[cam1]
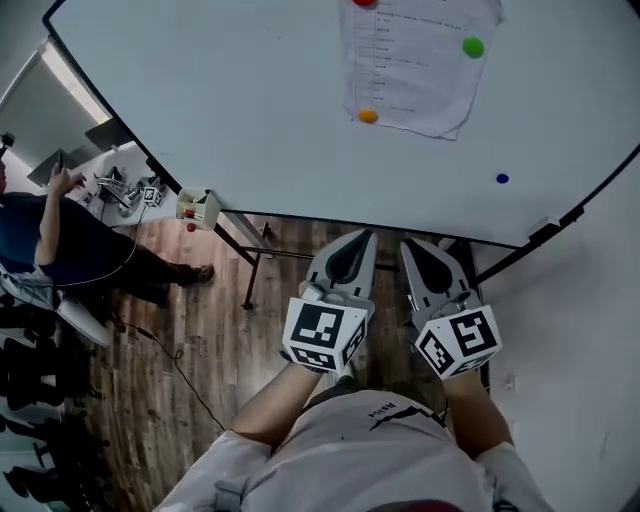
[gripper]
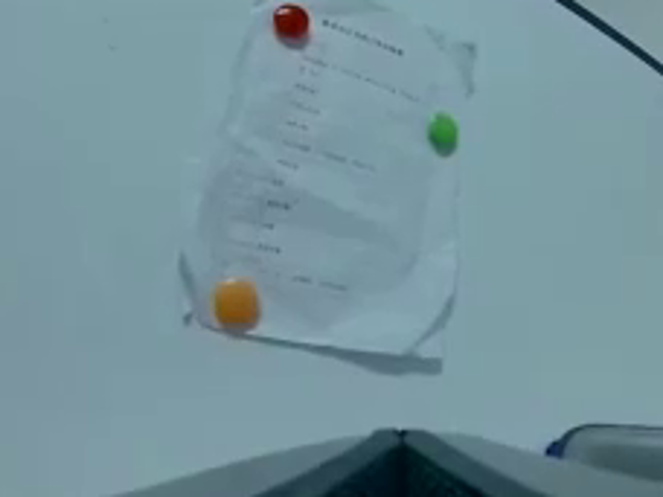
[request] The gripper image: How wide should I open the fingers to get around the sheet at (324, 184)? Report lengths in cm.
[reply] 20
